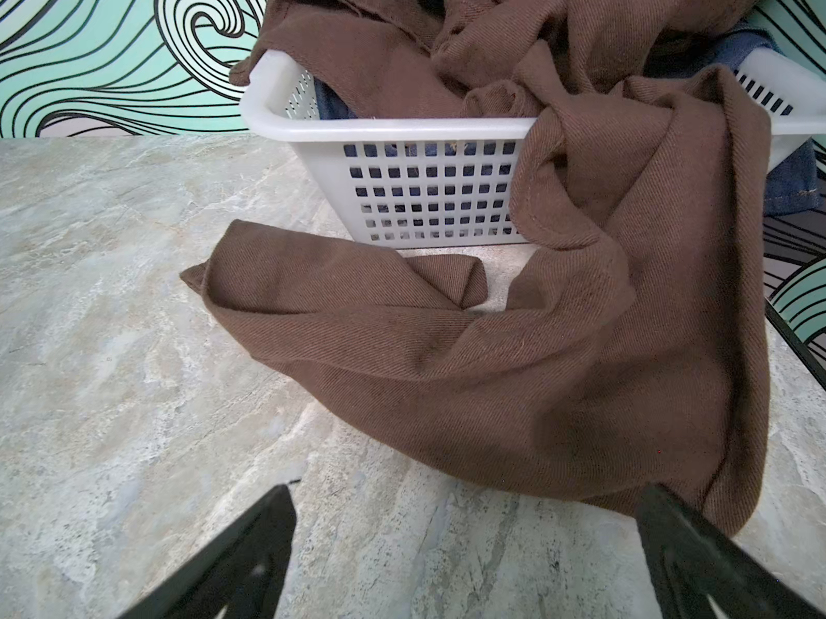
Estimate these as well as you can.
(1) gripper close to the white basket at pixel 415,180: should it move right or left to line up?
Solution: left
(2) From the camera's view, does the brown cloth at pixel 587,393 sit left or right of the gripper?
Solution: right
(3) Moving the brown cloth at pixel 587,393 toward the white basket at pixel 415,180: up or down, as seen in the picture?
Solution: up
